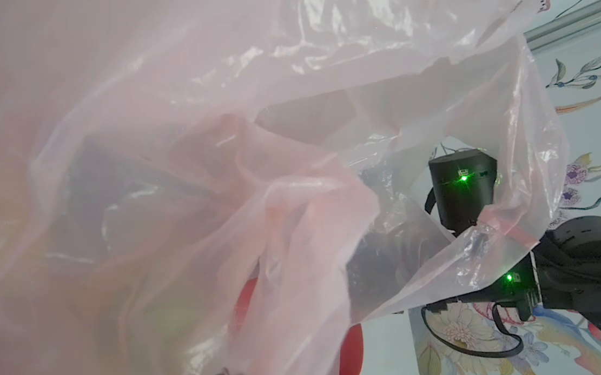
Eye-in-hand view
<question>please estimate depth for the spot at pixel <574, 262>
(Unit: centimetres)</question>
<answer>The spot at pixel <574, 262> sits about 31.0cm away.</answer>
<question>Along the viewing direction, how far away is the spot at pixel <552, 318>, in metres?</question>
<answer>Close to 0.735m.</answer>
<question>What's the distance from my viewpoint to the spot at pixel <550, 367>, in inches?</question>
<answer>28.3in from the camera.</answer>
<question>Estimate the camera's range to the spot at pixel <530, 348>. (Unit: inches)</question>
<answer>29.1in.</answer>
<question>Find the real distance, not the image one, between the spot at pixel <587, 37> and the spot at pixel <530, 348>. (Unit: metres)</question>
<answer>They're about 0.562m apart.</answer>
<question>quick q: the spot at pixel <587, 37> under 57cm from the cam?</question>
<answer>No.</answer>
